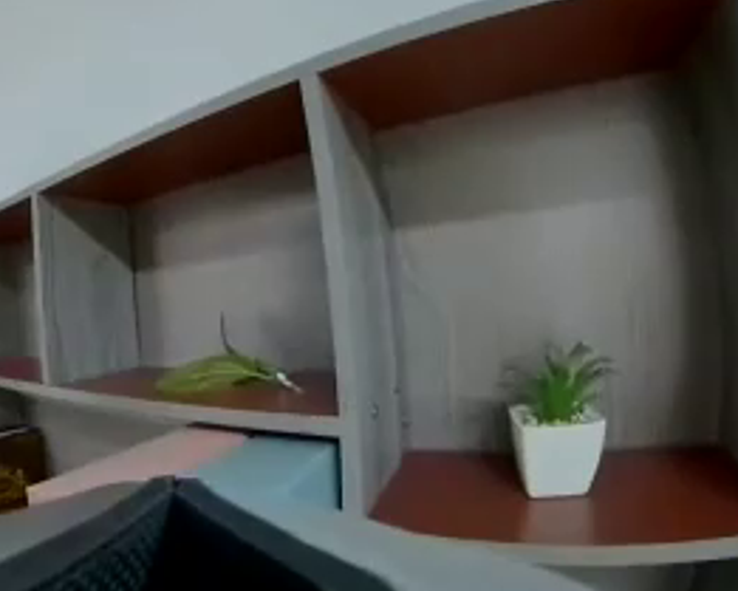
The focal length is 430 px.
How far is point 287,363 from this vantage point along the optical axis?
1.327 feet

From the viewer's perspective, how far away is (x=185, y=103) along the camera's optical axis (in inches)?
17.01

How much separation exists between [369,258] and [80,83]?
535mm

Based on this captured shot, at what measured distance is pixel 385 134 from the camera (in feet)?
1.203

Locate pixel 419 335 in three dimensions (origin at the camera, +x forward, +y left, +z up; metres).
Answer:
(0.368, -0.041, -0.032)

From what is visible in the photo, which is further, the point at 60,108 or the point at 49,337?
the point at 60,108

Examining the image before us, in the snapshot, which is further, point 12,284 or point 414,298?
point 12,284

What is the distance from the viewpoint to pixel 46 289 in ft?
1.088

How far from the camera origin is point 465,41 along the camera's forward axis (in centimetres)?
23.7

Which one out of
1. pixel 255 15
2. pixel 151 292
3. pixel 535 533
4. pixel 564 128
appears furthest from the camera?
pixel 151 292

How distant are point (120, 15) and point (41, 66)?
8.33 inches

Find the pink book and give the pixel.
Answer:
[120, 465]

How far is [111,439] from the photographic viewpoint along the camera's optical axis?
479 millimetres

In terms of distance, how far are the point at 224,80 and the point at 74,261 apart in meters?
0.259

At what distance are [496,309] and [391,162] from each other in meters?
0.143

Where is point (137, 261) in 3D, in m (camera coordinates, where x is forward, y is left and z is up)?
(0.453, 0.268, 0.040)

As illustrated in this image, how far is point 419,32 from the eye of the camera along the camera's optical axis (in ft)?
0.740

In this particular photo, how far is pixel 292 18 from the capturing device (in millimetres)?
390
